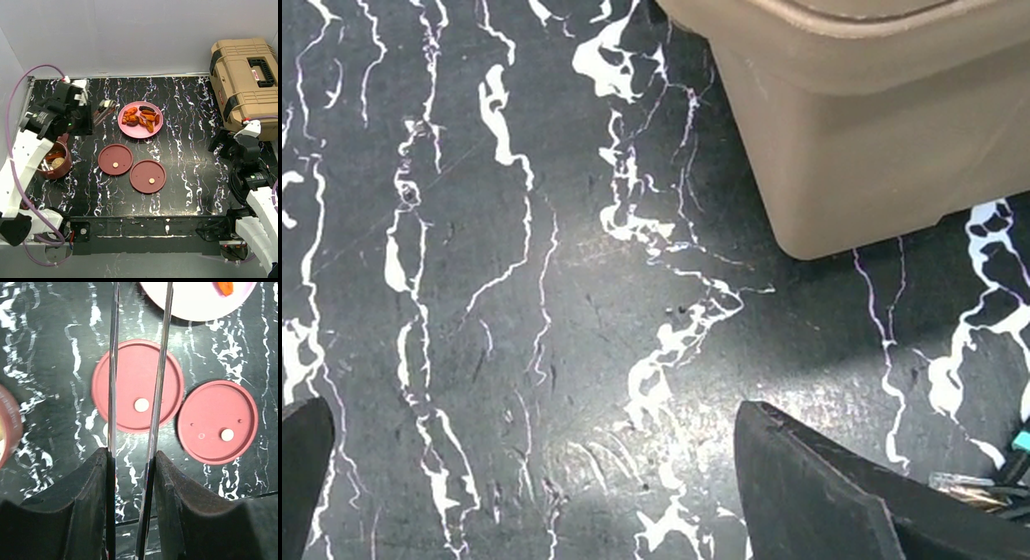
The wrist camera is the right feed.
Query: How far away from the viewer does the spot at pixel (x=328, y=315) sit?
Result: Approx. 0.305 metres
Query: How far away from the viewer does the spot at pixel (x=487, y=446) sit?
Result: Approx. 0.279 metres
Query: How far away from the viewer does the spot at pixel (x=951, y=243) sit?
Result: Approx. 0.285 metres
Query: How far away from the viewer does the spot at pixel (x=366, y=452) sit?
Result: Approx. 0.283 metres
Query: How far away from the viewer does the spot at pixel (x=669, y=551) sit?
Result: Approx. 0.259 metres
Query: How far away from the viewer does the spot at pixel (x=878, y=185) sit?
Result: Approx. 0.224 metres
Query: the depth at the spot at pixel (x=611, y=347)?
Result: Approx. 0.287 metres
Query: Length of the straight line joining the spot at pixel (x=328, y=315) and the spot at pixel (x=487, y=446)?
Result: Approx. 0.097 metres
